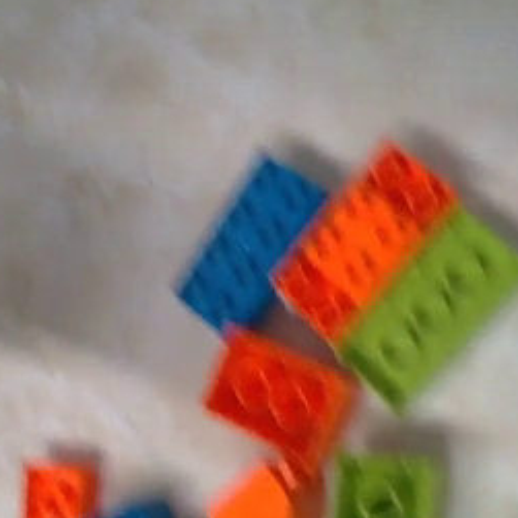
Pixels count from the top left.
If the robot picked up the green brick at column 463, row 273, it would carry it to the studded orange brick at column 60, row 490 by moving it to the left in the frame.
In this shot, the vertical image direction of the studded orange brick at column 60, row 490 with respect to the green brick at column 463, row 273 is down.
